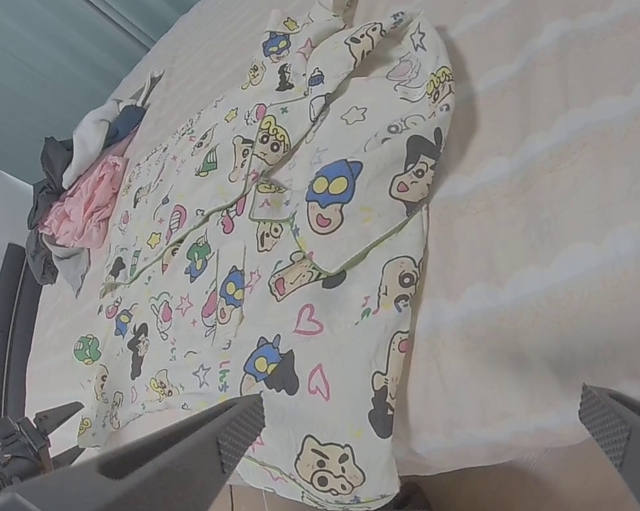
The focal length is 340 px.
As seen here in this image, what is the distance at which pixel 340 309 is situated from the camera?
221 millimetres

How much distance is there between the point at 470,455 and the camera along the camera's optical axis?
0.568 ft

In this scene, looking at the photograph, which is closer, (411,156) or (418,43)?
(411,156)

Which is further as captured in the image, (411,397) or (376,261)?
(376,261)

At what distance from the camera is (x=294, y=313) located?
234mm

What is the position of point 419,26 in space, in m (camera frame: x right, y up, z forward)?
(0.074, 0.190, 0.234)

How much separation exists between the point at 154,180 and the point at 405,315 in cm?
49.1

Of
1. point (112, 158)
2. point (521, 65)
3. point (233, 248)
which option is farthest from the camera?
point (112, 158)

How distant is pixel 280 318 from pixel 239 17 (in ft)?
2.313

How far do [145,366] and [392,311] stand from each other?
32.6 centimetres

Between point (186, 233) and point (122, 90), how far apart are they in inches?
50.65

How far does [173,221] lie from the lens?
42.0cm

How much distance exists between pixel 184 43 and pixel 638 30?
3.510 ft

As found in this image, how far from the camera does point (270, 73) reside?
1.317 ft

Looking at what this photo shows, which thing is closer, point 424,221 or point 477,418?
point 477,418

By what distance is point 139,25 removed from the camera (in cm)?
141.0

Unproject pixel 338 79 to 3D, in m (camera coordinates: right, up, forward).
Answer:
(0.011, 0.156, 0.281)

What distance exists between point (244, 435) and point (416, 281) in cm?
13.0

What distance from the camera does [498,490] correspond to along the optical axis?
0.440m

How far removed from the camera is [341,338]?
8.25 inches

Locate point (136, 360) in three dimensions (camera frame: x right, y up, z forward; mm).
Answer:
(-228, -126, 400)

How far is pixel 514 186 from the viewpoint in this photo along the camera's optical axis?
0.564 ft

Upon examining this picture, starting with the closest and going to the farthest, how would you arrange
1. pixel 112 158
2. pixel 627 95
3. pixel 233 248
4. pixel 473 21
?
pixel 627 95, pixel 473 21, pixel 233 248, pixel 112 158
